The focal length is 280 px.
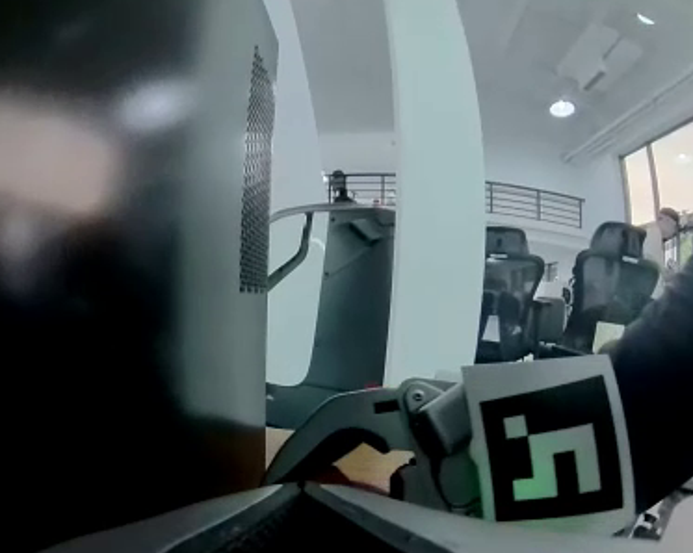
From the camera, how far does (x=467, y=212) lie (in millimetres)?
739

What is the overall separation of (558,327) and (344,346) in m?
1.413

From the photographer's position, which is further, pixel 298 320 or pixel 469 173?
pixel 298 320

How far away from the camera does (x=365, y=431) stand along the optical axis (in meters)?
0.146

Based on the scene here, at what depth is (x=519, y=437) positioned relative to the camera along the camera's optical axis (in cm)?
9.5

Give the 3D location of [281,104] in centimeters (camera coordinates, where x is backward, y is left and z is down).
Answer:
(-224.2, 48.7, -146.0)

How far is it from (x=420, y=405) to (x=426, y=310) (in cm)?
63.2

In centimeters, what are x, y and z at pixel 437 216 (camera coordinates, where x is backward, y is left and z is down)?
(-74.4, -23.4, -15.9)

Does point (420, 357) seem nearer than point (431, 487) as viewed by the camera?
No

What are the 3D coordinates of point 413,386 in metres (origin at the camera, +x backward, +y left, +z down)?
(-0.145, -0.038, 0.059)

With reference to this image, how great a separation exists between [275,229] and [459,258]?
880 millimetres

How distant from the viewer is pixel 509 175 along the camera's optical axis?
6.342 metres

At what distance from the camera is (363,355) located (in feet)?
3.777

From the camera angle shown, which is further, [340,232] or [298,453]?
[340,232]

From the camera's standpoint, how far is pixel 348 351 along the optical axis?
116.2 cm

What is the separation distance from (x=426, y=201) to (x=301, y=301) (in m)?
0.700

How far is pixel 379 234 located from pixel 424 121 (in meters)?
0.516

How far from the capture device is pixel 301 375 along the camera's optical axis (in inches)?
46.61

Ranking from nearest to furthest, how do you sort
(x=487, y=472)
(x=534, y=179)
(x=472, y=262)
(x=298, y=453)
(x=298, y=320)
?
(x=487, y=472) → (x=298, y=453) → (x=472, y=262) → (x=298, y=320) → (x=534, y=179)

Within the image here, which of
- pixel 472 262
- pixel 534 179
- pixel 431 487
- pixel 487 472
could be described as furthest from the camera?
pixel 534 179

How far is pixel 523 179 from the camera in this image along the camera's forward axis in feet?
20.693

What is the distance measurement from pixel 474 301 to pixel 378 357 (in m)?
0.529

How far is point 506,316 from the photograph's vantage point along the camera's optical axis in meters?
1.692
